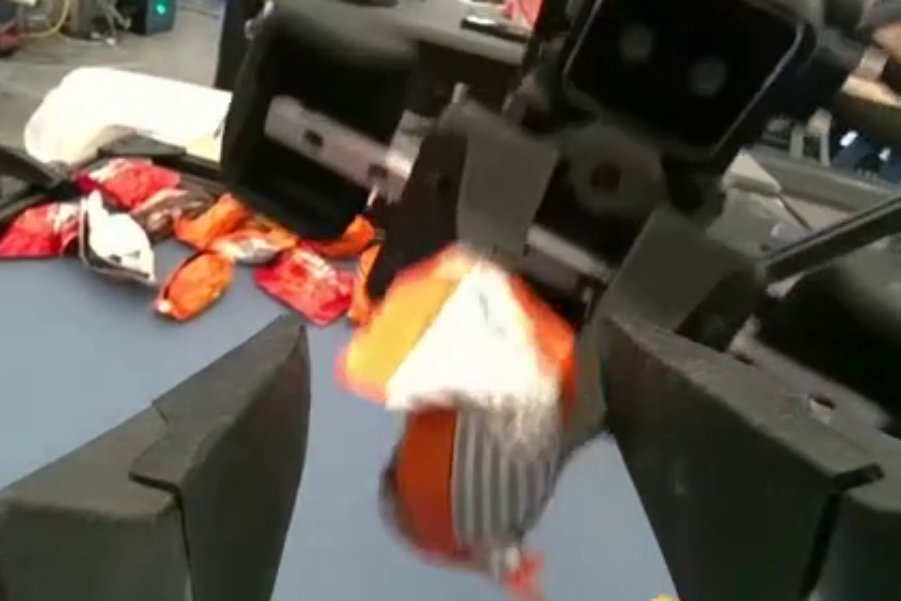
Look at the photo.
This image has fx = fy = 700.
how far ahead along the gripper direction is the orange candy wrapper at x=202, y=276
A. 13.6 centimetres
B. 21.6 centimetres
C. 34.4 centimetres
C
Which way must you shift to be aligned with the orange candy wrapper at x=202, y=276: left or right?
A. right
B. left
B
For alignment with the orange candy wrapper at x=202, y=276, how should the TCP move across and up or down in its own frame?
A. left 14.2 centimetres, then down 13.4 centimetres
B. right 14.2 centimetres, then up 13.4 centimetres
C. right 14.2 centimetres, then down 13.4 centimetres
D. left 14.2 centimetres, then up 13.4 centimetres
A
